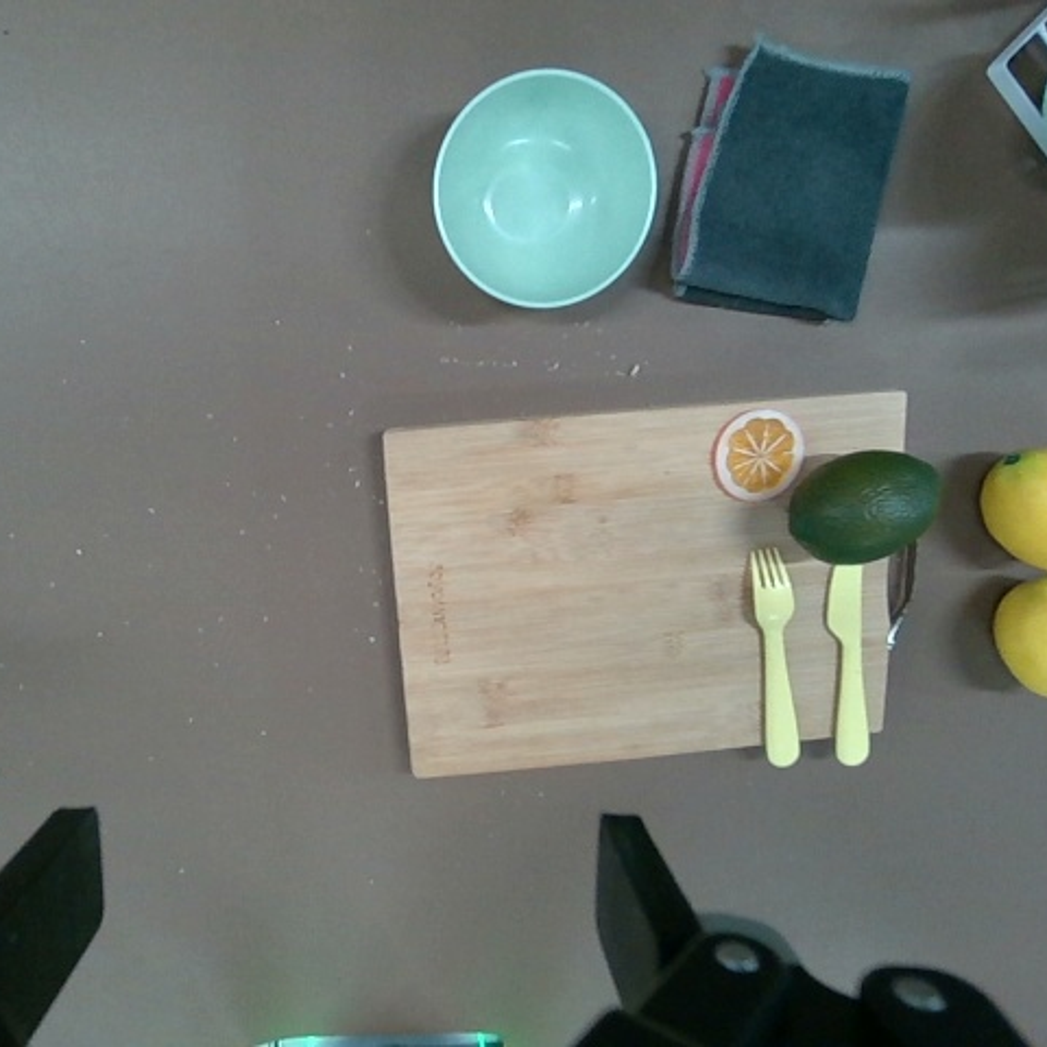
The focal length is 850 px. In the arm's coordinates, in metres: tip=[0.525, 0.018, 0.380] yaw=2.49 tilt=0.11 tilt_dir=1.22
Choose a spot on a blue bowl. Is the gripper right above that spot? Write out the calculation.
Blue bowl: at (546, 164)
Spot straight below the gripper: (369, 487)
Gap right in the picture ≈ 0.105 m
Gap up in the picture ≈ 0.188 m
Picture right, in the arm's axes = (cos(yaw), sin(yaw)) = (cos(2.49), sin(2.49)) = (-0.795, 0.606)
Picture up, in the arm's axes = (-sin(yaw), cos(yaw)) = (-0.606, -0.795)
Move = gap right · picture right + gap up · picture up = 0.105 · (-0.795, 0.606) + 0.188 · (-0.606, -0.795) = (-0.197, -0.086) m
Goal = tip + move = (0.525, 0.018) + (-0.197, -0.086) = (0.328, -0.068) m
Length of the move = √((-0.197)² + (-0.086)²) = 0.215 m
Lined up (within 0.02 m)? 0.215 ≥ 0.02, so no
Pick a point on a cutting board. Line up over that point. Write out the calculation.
Cutting board: at (574, 590)
Spot straight below the gripper: (369, 487)
Gap right in the picture ≈ 0.130 m
Gap up in the picture ≈ -0.068 m
Picture right, in the arm's axes = (cos(yaw), sin(yaw)) = (cos(2.49), sin(2.49)) = (-0.795, 0.606)
Picture up, in the arm's axes = (-sin(yaw), cos(yaw)) = (-0.606, -0.795)
Move = gap right · picture right + gap up · picture up = 0.130 · (-0.795, 0.606) + (-0.068) · (-0.606, -0.795) = (-0.062, 0.133) m
Goal = tip + move = (0.525, 0.018) + (-0.062, 0.133) = (0.463, 0.151) m
Length of the move = √((-0.062)² + 0.133²) = 0.147 m
Lined up to begin with (within 0.02 m)? 0.147 ≥ 0.02, so no
